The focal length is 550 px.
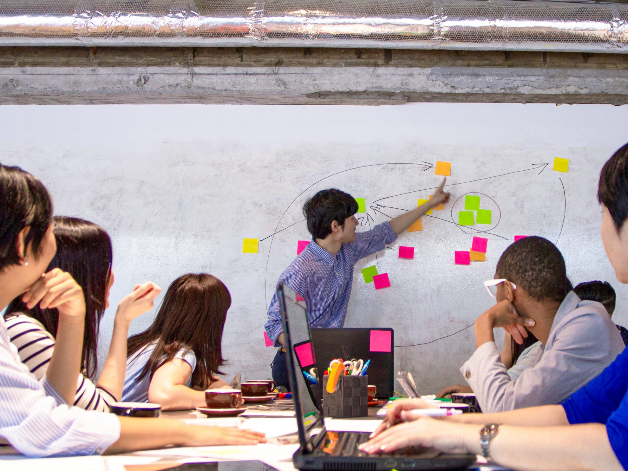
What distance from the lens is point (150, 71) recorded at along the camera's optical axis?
10.9 feet

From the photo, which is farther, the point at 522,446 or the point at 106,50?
the point at 106,50

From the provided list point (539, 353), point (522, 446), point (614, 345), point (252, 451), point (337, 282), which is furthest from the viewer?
point (337, 282)

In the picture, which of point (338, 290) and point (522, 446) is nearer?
point (522, 446)

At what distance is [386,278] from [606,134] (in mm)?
1646

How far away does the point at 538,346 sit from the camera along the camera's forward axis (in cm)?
201

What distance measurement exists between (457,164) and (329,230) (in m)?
0.94

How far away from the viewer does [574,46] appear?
2685 mm

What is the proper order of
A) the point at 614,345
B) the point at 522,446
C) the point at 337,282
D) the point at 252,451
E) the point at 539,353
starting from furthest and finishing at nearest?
the point at 337,282 > the point at 539,353 > the point at 614,345 > the point at 252,451 > the point at 522,446

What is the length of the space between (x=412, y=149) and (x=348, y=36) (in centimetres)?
94

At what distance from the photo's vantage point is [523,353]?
87.5 inches

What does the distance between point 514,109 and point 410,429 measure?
295 cm

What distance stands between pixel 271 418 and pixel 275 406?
304 mm

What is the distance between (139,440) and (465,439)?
0.58m

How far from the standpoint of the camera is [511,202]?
331 centimetres

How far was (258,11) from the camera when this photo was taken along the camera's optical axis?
2.71 meters

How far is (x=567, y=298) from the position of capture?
5.11ft

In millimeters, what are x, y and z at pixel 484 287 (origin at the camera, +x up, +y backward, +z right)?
(-315, -3299, 1028)

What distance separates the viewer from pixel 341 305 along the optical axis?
126 inches

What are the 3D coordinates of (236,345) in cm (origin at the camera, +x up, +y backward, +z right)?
(-65, -331, -46)

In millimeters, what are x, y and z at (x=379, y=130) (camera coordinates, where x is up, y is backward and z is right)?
(659, -3420, 411)

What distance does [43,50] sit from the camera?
10.8ft

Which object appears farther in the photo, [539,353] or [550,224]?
[550,224]
